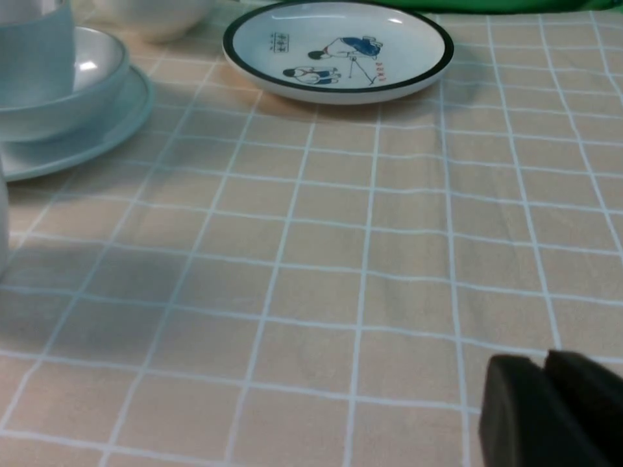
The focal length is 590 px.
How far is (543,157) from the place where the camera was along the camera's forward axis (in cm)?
40.6

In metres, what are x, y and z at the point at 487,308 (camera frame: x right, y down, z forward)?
(0.091, 0.039, 0.302)

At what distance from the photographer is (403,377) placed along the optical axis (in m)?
0.269

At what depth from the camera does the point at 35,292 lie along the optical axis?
12.02 inches

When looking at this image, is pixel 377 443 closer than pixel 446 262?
Yes

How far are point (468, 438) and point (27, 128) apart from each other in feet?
0.987

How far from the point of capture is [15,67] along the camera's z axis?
36.2cm

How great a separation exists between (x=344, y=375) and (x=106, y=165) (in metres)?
0.224

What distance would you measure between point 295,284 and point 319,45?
11.27 inches

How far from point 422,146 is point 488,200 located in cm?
6.9

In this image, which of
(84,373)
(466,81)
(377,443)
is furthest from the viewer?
(466,81)

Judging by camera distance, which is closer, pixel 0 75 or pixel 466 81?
pixel 0 75

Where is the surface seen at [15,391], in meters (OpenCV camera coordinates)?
(-0.130, 0.070, 0.261)

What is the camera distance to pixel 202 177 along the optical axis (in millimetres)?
384

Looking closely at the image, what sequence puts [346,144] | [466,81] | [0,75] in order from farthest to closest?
[466,81] > [346,144] > [0,75]

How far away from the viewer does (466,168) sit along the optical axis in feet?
1.301

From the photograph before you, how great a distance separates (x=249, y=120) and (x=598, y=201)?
0.245 meters

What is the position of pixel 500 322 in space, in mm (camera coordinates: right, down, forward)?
(95, 45, 294)

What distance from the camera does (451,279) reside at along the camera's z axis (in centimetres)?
31.7

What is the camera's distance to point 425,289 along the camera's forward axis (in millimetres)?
311

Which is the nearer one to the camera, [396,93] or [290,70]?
[396,93]

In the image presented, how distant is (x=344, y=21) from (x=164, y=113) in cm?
20.5

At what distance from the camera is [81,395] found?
0.259 metres
